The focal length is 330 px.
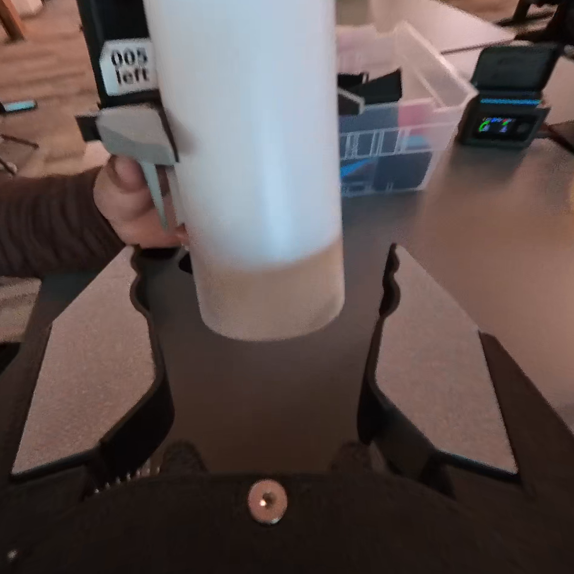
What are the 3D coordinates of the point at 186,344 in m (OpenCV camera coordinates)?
(-0.081, 0.044, 0.262)

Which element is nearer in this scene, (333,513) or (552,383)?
(333,513)

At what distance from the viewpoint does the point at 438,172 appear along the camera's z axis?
0.38 metres

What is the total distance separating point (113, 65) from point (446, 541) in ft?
0.88

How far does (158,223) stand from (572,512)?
239 millimetres

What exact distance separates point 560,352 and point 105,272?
29.1 cm

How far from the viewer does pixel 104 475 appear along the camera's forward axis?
6.1cm

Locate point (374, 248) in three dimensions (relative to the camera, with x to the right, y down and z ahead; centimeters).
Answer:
(8.0, -3.7, 31.5)

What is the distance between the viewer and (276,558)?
46 millimetres

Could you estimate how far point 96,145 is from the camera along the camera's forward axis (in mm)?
455

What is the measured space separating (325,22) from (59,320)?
117mm

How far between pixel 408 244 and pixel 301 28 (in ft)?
0.82

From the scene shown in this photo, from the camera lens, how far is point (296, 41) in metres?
0.10

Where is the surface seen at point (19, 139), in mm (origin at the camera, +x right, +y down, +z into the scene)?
(-1645, -914, 1899)

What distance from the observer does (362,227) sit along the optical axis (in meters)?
0.33

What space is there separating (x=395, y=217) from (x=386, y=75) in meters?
0.13

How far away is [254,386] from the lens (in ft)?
0.79

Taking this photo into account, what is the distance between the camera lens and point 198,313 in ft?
0.92

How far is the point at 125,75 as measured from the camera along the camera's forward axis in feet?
0.68
